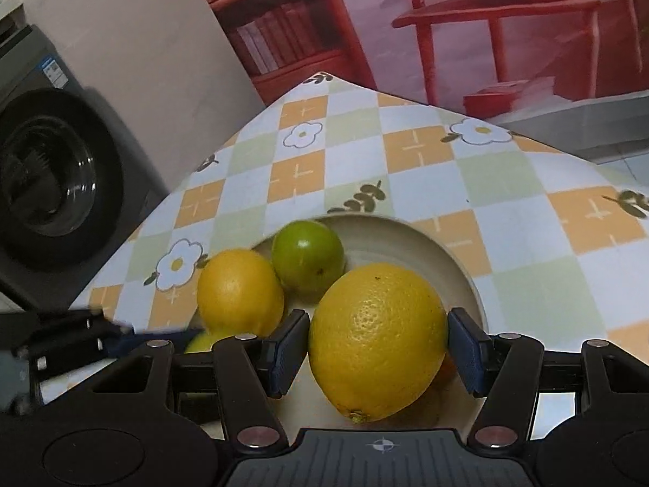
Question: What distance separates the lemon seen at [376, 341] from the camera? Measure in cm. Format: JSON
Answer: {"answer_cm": 12.5}

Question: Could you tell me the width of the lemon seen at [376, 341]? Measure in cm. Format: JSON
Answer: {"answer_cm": 5.2}

